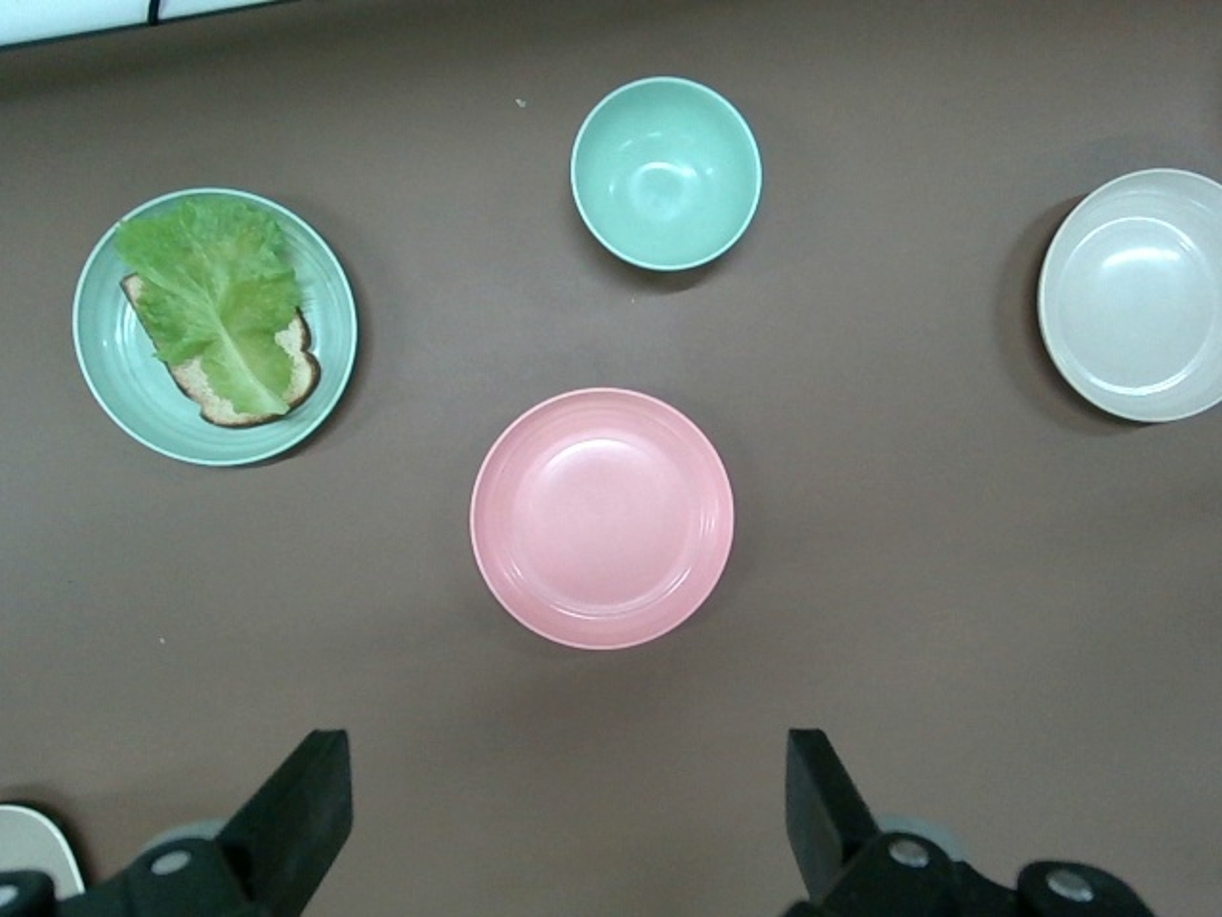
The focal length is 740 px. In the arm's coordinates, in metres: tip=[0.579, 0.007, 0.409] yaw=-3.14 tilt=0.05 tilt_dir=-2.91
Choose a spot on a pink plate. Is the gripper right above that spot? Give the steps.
Pink plate: at (604, 501)
Spot straight below the gripper: (576, 508)
Offset right in the image ≈ 0.021 m
Offset up in the image ≈ 0.004 m
Image right, in the arm's axes = (cos(yaw), sin(yaw)) = (cos(-3.14), sin(-3.14)) = (-1.000, -0.002)
Image up, in the arm's axes = (-sin(yaw), cos(yaw)) = (0.002, -1.000)
Move = offset right × image right + offset up × image up = 0.021 × (-1.000, -0.002) + 0.004 × (0.002, -1.000) = (-0.021, -0.004) m
Target = tip + move = (0.579, 0.007) + (-0.021, -0.004) = (0.558, 0.003) m
Length of the move = √((-0.021)² + (-0.004)²) = 0.021 m
Lined up (within 0.02 m)? 0.021 ≥ 0.02, so no
